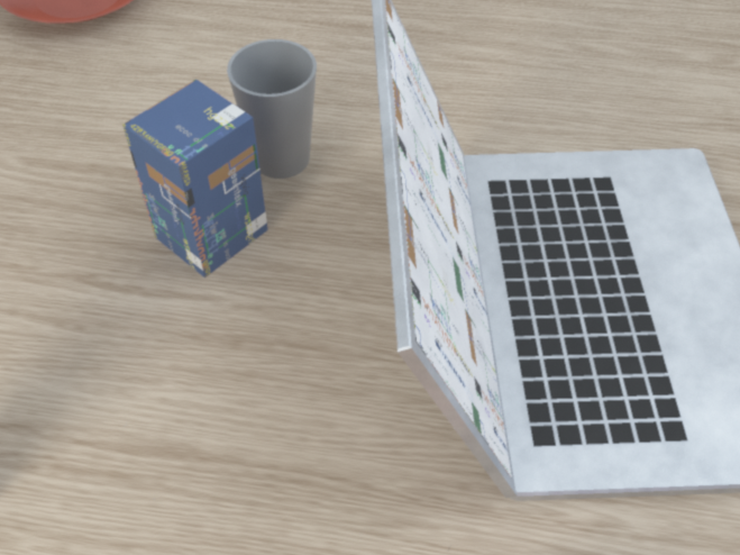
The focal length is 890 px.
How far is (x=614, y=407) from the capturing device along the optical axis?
0.65 meters

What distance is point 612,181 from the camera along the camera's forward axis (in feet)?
2.61

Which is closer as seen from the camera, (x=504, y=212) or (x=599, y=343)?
(x=599, y=343)

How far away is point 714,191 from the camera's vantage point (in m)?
0.79

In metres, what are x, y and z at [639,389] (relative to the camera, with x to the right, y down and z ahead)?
(0.201, 0.083, 0.662)

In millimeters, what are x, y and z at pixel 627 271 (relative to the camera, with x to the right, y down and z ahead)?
(212, -5, 731)

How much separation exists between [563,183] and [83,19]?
0.52m

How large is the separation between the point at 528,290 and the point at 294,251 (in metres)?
0.20

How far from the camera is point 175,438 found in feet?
2.13

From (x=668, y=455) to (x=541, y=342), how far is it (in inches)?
4.88

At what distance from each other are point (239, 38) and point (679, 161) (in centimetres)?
46.5

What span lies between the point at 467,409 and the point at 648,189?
351 mm

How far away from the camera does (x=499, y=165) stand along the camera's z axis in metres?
0.81

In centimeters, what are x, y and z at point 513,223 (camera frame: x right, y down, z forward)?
(12.4, -4.7, 76.4)

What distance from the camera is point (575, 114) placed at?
2.852 feet

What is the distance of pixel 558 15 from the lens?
3.175 ft

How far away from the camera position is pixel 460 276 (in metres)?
0.64

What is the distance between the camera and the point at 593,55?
3.034 feet

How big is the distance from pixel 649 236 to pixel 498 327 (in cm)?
16.7
